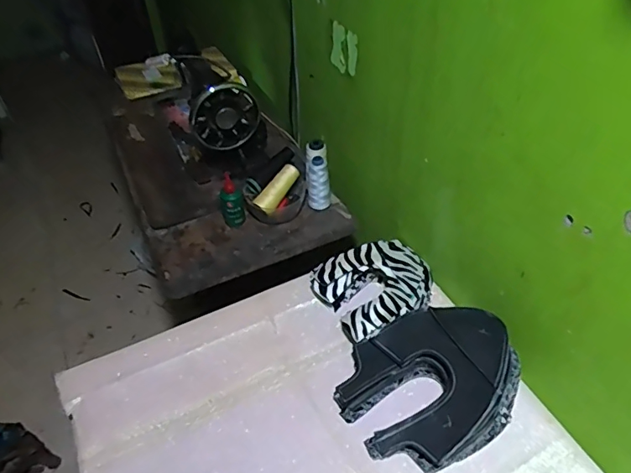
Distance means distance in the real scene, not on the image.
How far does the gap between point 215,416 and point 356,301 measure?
0.962 ft

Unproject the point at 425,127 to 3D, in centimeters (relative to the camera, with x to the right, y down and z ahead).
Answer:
(16.9, -16.8, 77.5)

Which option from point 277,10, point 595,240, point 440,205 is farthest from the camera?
point 277,10

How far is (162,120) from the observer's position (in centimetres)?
129.1

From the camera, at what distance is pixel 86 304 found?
1910 mm

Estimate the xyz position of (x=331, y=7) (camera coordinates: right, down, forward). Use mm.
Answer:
(30, -428, 942)

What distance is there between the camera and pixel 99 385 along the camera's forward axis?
0.77 m

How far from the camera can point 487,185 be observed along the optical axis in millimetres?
693

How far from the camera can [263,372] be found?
0.77m

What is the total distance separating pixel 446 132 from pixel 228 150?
0.48 meters

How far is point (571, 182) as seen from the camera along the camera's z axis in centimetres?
54.6

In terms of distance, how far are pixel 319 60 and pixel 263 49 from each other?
0.954 feet

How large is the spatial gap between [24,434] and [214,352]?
0.80 metres

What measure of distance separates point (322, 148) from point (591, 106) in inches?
23.30

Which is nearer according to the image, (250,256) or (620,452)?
(620,452)

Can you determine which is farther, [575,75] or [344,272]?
[344,272]

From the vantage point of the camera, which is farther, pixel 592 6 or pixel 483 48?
pixel 483 48

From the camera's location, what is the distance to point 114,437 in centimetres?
70.9

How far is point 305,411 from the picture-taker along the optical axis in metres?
0.72

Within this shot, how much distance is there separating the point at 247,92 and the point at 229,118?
65 millimetres

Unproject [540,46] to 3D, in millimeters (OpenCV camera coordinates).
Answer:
(233, -197, 523)

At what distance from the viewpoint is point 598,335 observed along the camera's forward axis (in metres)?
0.57

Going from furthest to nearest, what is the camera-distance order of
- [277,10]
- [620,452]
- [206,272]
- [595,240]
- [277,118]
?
[277,118] > [277,10] > [206,272] > [620,452] > [595,240]
